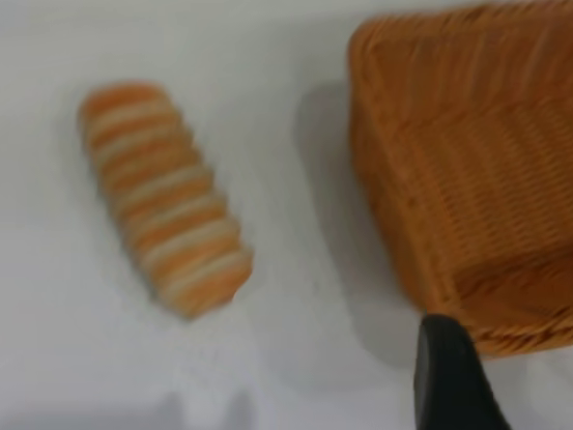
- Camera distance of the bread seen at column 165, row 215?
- The depth is 13.7 inches.
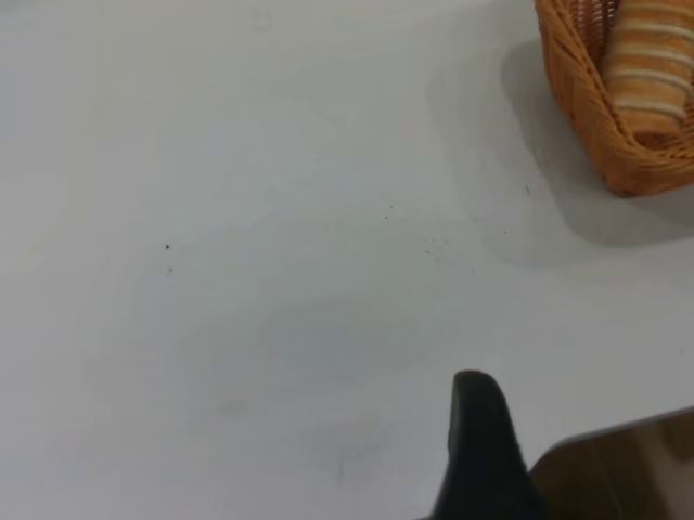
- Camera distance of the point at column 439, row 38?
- The depth is 22.7 inches.
